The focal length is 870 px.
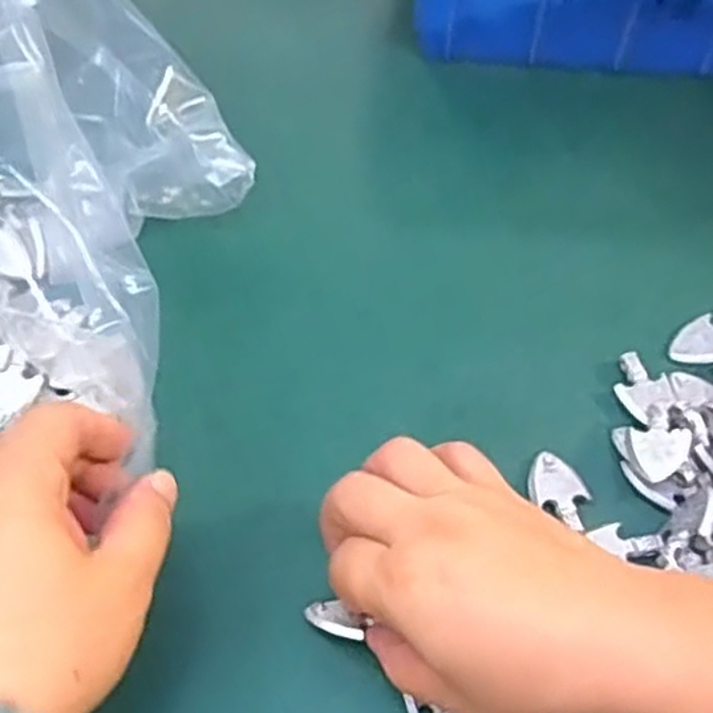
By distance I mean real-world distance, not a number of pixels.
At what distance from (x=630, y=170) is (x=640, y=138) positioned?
0.03 m

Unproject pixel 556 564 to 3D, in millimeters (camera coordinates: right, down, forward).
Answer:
(63, 68, 273)

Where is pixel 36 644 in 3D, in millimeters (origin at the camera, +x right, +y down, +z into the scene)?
(-92, 83, 234)

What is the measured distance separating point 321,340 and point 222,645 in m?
0.16

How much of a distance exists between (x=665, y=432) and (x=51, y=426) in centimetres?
25.3

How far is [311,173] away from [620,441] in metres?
0.21

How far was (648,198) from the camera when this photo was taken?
467 mm

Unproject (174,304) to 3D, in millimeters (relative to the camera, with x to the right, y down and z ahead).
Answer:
(-90, -23, 431)

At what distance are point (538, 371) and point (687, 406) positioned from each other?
0.219ft

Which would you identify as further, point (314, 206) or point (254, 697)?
point (314, 206)

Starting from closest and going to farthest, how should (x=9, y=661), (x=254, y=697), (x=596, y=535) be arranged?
(x=9, y=661), (x=254, y=697), (x=596, y=535)

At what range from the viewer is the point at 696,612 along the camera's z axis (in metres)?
0.26

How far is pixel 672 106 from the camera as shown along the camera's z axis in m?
0.51

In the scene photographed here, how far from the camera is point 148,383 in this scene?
39.6 centimetres

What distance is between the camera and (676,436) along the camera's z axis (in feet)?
1.24

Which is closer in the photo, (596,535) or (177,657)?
(177,657)

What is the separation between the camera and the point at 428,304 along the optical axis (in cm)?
43.4

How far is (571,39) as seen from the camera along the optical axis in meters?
0.51

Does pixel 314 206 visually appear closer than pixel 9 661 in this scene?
No

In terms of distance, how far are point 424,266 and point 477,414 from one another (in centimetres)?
8.7

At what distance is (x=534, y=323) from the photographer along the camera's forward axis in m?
0.43

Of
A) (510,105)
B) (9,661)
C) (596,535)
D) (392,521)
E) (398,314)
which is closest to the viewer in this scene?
(9,661)

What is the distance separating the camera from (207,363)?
0.41 metres
